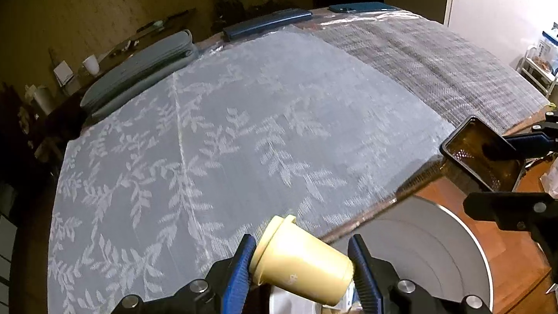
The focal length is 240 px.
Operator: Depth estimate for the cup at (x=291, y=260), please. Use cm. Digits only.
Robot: 9.1
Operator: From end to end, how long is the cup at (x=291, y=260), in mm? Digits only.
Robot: 41
